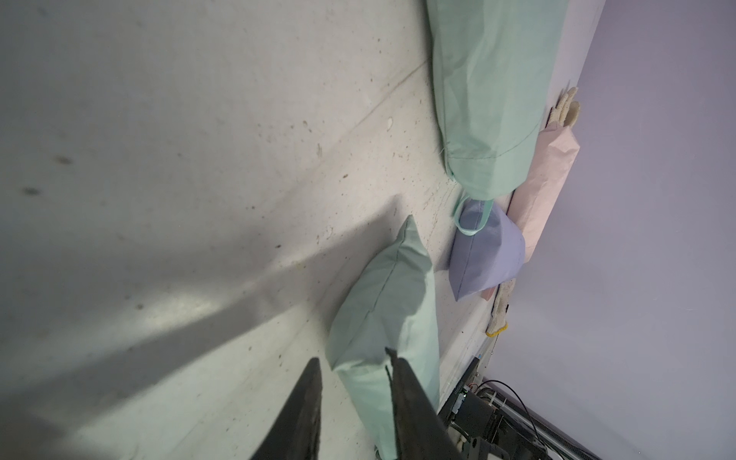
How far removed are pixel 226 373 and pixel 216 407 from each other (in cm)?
1.3

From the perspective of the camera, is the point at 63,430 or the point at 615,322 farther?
the point at 615,322

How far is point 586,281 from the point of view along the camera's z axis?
57.0 cm

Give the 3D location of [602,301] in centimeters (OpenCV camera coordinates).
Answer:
(51.9, 15.2, 55.9)

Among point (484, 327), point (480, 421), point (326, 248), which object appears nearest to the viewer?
point (326, 248)

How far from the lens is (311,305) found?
4.64 inches

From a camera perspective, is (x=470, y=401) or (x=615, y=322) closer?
(x=470, y=401)

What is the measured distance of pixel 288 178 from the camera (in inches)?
3.48

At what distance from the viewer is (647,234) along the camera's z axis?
489 mm

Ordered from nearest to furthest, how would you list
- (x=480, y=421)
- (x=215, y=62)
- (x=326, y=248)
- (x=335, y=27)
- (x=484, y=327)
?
(x=215, y=62) < (x=335, y=27) < (x=326, y=248) < (x=480, y=421) < (x=484, y=327)

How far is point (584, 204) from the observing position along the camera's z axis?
539mm

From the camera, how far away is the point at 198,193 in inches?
2.76

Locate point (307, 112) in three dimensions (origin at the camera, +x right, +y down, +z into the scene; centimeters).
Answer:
(-1.8, -3.5, 8.6)

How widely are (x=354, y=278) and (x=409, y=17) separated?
0.369 ft

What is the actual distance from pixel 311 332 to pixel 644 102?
0.665 metres

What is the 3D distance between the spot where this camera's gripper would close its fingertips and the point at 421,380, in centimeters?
4.9

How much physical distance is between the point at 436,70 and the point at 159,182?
0.117m

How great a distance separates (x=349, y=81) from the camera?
94mm

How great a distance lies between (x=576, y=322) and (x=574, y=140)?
503 millimetres

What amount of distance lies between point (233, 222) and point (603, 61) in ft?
2.240

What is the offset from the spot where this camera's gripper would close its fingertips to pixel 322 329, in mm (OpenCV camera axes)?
(-20, -2, 34)

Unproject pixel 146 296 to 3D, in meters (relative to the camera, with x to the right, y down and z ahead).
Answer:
(-0.057, 0.018, 0.069)

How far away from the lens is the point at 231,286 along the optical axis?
86mm

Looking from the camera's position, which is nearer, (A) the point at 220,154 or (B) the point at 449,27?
(A) the point at 220,154

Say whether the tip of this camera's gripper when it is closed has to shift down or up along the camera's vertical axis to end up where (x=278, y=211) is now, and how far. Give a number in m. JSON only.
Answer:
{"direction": "up", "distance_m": 0.055}

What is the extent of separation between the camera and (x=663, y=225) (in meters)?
0.472

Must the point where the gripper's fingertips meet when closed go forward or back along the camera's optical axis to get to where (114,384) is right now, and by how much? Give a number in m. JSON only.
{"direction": "back", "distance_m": 0.026}
